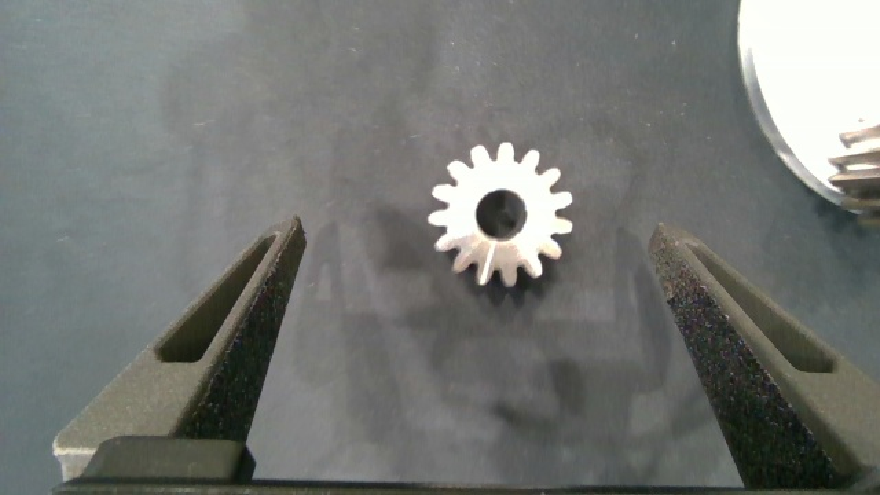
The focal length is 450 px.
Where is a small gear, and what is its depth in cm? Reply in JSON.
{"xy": [499, 219], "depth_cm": 15.6}
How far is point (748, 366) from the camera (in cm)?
8.1
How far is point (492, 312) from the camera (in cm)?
16.2
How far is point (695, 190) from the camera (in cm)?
15.7
